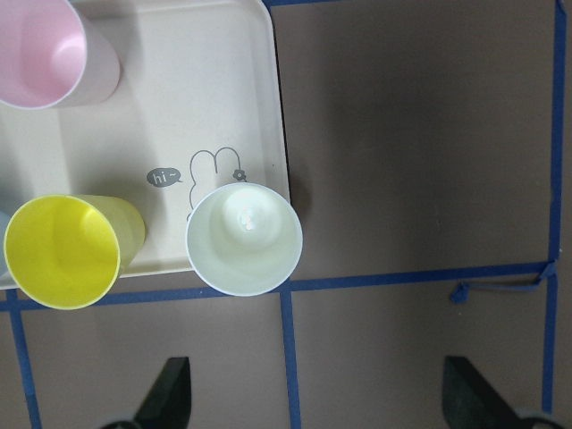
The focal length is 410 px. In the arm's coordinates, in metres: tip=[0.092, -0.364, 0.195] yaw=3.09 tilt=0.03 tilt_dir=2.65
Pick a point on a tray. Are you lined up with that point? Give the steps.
Tray: at (189, 125)
Going straight down, the gripper lands at: (298, 253)
Offset right in the image ≈ -0.089 m
Offset up in the image ≈ 0.111 m
Image right, in the arm's axes = (cos(yaw), sin(yaw)) = (cos(3.09), sin(3.09)) = (-0.999, 0.052)
Image up, in the arm's axes = (-sin(yaw), cos(yaw)) = (-0.052, -0.999)
Move = offset right · image right + offset up · image up = -0.089 · (-0.999, 0.052) + 0.111 · (-0.052, -0.999) = (0.083, -0.116) m
Target = tip + move = (0.092, -0.364) + (0.083, -0.116) = (0.175, -0.480) m
Distance to move = √(0.083² + (-0.116)²) = 0.143 m
Lined up (within 0.02 m)? 0.143 ≥ 0.02, so no
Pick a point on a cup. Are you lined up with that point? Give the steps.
Cup: at (68, 243)
Going straight down, the gripper lands at: (298, 253)
Offset right in the image ≈ -0.179 m
Offset up in the image ≈ 0.020 m
Image right, in the arm's axes = (cos(yaw), sin(yaw)) = (cos(3.09), sin(3.09)) = (-0.999, 0.052)
Image up, in the arm's axes = (-sin(yaw), cos(yaw)) = (-0.052, -0.999)
Move = offset right · image right + offset up · image up = -0.179 · (-0.999, 0.052) + 0.020 · (-0.052, -0.999) = (0.178, -0.029) m
Target = tip + move = (0.092, -0.364) + (0.178, -0.029) = (0.270, -0.393) m
Distance to move = √(0.178² + (-0.029)²) = 0.180 m
Lined up (within 0.02 m)? 0.180 ≥ 0.02, so no
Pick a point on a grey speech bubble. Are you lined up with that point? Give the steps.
Grey speech bubble: at (162, 178)
Going straight down, the gripper lands at: (298, 253)
Offset right in the image ≈ -0.115 m
Offset up in the image ≈ 0.067 m
Image right, in the arm's axes = (cos(yaw), sin(yaw)) = (cos(3.09), sin(3.09)) = (-0.999, 0.052)
Image up, in the arm's axes = (-sin(yaw), cos(yaw)) = (-0.052, -0.999)
Move = offset right · image right + offset up · image up = -0.115 · (-0.999, 0.052) + 0.067 · (-0.052, -0.999) = (0.111, -0.073) m
Target = tip + move = (0.092, -0.364) + (0.111, -0.073) = (0.203, -0.437) m
Distance to move = √(0.111² + (-0.073)²) = 0.133 m
Lined up (within 0.02 m)? 0.133 ≥ 0.02, so no
